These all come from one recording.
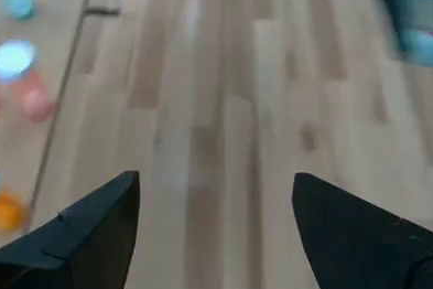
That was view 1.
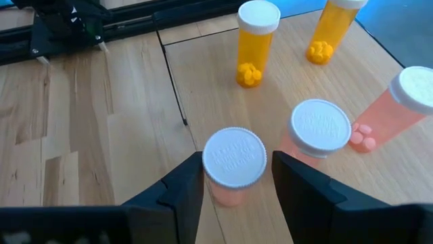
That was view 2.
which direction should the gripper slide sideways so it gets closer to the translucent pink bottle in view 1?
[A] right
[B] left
B
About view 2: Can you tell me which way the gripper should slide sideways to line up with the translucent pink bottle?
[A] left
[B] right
B
